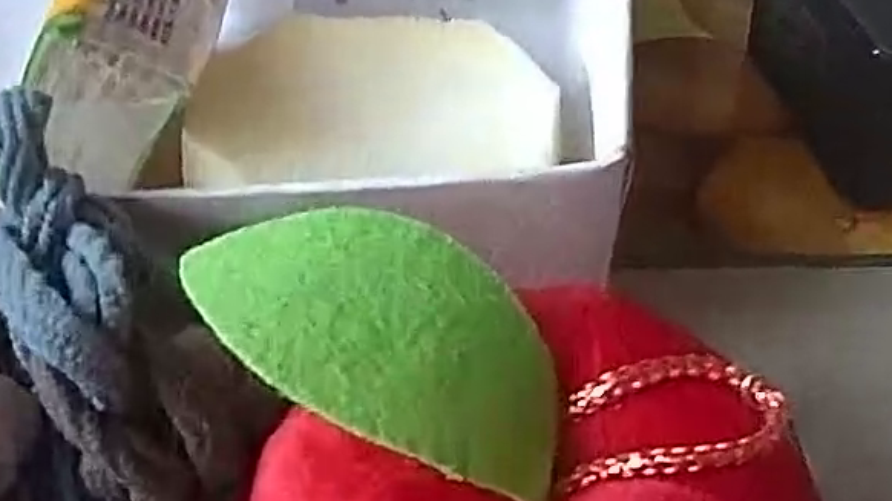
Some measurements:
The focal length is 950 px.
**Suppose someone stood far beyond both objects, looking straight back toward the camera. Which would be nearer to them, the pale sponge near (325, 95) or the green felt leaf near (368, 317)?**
the pale sponge

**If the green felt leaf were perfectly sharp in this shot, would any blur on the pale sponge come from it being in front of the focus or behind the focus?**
behind the focus

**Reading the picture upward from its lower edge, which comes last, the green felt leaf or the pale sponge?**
the pale sponge

